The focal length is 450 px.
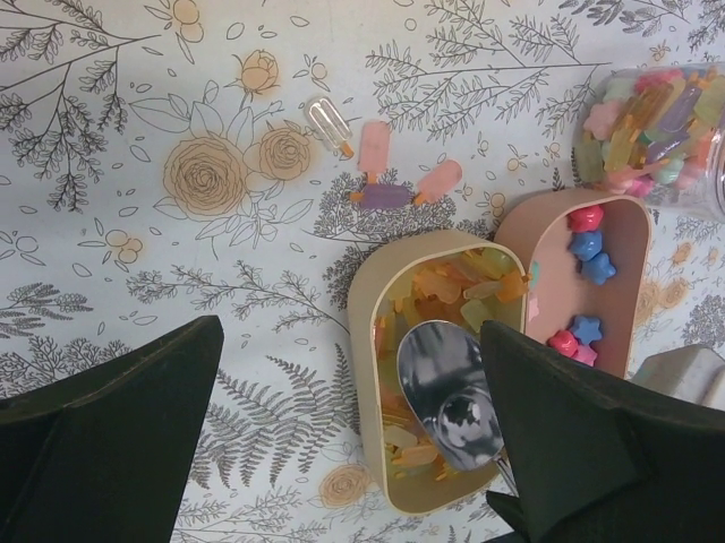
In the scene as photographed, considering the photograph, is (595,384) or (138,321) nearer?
(595,384)

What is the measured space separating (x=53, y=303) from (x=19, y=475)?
0.18 m

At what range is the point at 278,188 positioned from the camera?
0.760ft

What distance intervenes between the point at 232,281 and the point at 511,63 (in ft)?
0.66

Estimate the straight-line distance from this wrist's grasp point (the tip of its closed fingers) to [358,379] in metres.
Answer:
0.13

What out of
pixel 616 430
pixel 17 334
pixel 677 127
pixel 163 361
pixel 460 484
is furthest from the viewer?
pixel 460 484

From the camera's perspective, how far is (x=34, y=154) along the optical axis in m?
0.19

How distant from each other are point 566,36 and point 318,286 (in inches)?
8.32

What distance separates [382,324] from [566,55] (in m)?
0.20

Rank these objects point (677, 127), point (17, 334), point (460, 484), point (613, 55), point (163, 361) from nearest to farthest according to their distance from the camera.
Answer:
point (163, 361), point (17, 334), point (677, 127), point (613, 55), point (460, 484)

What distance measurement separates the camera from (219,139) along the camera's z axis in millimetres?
214

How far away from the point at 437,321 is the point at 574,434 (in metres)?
0.16

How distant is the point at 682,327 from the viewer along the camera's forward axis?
1.370 ft

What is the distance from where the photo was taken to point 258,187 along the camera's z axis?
8.98 inches

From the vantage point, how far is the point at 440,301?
10.72 inches

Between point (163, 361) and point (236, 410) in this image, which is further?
point (236, 410)

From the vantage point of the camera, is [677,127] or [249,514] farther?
[249,514]

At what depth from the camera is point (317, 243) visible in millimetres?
251

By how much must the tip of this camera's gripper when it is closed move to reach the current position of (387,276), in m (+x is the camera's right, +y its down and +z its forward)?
(0.019, -0.018, 0.079)

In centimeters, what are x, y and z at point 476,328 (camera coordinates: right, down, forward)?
(8.0, 3.4, 28.9)

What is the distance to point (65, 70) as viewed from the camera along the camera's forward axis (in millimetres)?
183

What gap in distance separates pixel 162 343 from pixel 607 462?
103 mm

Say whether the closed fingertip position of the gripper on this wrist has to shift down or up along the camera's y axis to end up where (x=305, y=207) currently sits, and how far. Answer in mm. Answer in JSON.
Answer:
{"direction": "up", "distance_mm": 55}

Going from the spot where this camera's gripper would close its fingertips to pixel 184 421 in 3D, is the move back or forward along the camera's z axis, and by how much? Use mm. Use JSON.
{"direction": "back", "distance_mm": 30}

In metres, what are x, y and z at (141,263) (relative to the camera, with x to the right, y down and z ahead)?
(-0.106, -0.006, 0.220)

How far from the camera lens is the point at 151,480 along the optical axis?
10.1cm

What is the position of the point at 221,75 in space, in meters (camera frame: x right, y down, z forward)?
(-0.061, -0.093, 0.204)
